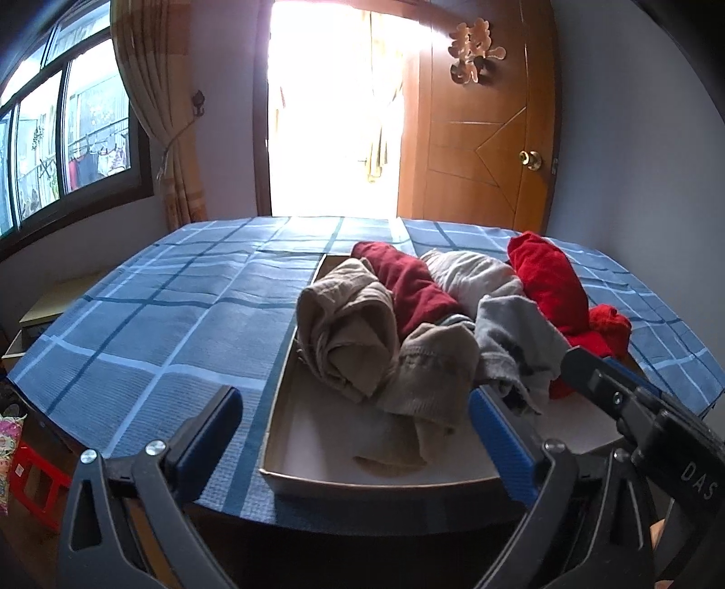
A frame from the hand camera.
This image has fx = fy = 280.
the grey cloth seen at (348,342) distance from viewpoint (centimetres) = 15.6
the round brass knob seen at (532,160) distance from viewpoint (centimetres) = 63.7
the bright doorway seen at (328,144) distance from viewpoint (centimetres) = 215.8
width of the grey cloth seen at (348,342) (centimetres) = 6.3
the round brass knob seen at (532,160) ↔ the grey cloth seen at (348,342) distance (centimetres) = 87.5
